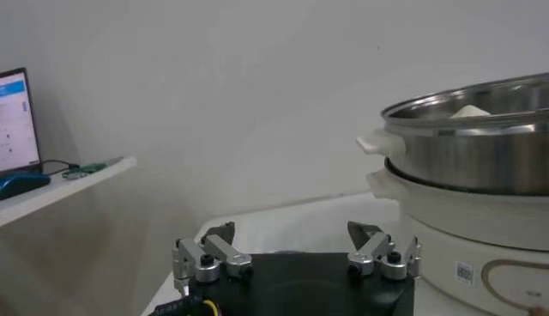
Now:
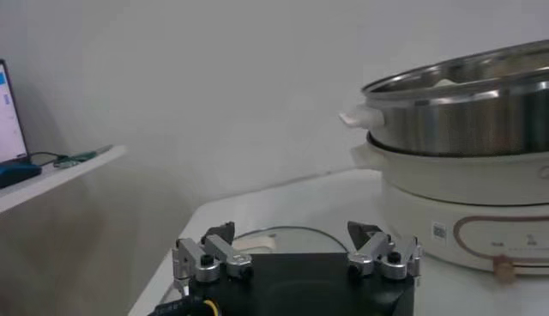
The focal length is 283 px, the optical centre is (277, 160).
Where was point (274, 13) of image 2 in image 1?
[292, 30]
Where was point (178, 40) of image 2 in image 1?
[194, 55]
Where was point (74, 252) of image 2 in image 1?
[78, 261]
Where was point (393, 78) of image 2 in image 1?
[414, 101]
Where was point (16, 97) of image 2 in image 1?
[34, 104]
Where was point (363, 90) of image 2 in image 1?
[382, 114]
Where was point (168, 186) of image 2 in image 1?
[176, 200]
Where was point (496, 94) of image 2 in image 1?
[532, 128]
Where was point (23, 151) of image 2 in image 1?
[36, 158]
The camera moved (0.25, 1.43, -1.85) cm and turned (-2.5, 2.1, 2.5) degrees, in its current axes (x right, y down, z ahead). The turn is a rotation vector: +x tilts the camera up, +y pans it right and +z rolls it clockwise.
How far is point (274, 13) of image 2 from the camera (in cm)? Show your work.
Match in image 1: (292, 30)
Lens distortion: small
Corrected for the turn = (292, 30) rotated by (2.5, -2.1, -2.5) degrees = (276, 15)
Shift in x = 276 - 274 = 2 px, too small to triangulate
Depth ≈ 62.7 cm
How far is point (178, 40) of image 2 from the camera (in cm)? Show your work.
Match in image 1: (194, 55)
Lens distortion: small
Corrected for the turn = (194, 55) rotated by (2.5, -2.1, -2.5) degrees = (176, 43)
Shift in y = 43 - 40 = 3 px, too small to triangulate
Depth ≈ 65.3 cm
